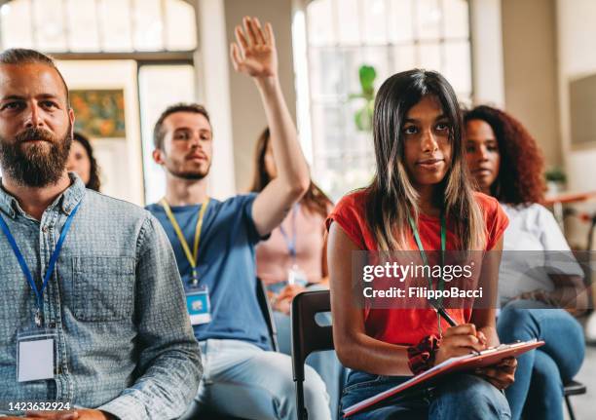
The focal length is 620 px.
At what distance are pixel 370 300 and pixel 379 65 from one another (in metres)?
5.31

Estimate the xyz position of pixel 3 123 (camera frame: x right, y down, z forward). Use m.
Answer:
(-0.66, -0.19, 1.38)

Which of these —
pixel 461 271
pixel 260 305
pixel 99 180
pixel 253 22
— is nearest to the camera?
pixel 461 271

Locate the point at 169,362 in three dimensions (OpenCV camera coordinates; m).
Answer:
(-0.31, 0.37, 1.48)

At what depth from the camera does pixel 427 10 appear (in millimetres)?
6512

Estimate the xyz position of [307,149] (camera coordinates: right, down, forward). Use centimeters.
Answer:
(9, -58, 598)

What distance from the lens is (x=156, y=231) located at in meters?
1.57

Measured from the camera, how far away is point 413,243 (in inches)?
55.9

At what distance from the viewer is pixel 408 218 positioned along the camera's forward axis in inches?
56.6

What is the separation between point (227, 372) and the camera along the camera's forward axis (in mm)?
2014

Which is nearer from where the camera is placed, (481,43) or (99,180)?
(99,180)

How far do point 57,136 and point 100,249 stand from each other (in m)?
0.28

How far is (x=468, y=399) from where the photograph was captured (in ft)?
3.95

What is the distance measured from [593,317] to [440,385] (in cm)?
342

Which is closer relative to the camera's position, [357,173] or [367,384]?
[367,384]

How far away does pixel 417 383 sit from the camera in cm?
116

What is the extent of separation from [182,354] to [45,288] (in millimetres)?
355

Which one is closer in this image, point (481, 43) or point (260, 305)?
point (260, 305)

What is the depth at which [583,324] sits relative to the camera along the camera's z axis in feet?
14.3

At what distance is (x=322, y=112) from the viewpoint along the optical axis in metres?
6.30

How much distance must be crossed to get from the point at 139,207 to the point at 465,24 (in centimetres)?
576

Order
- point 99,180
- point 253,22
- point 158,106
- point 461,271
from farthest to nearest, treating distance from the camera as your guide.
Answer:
point 158,106
point 99,180
point 253,22
point 461,271

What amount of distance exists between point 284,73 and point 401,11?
5.54 ft
